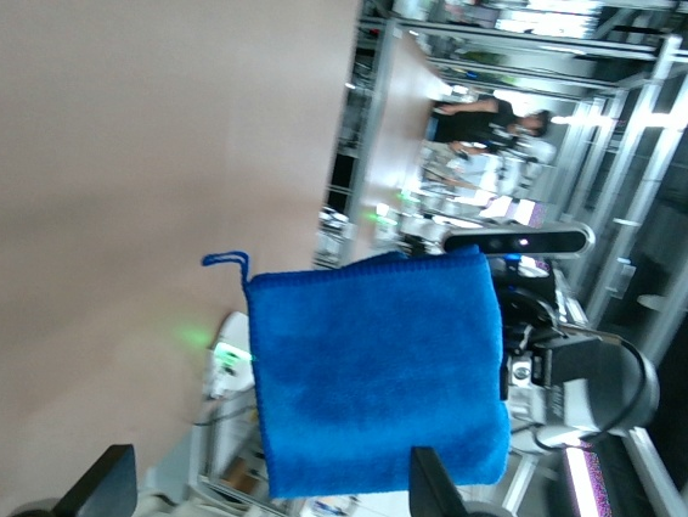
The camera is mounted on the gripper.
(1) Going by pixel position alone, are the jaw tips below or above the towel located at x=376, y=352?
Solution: below
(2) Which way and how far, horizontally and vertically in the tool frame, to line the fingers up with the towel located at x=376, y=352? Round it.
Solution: 4 centimetres to the right, then 3 centimetres up
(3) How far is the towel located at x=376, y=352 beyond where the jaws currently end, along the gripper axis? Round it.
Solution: 6 centimetres
